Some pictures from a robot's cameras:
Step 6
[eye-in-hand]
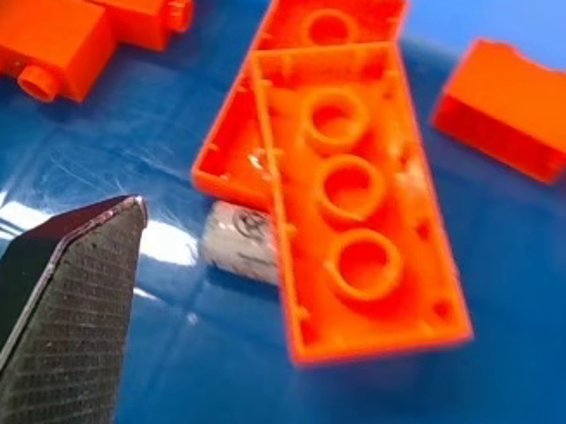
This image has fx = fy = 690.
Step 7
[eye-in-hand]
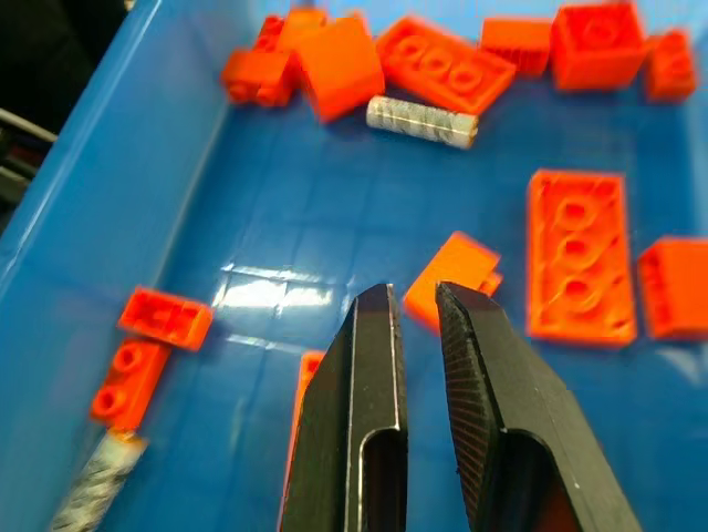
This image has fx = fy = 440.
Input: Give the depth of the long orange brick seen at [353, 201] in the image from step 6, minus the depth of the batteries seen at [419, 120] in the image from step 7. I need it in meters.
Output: -0.067 m
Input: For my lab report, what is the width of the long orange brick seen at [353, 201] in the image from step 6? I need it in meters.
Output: 0.030 m
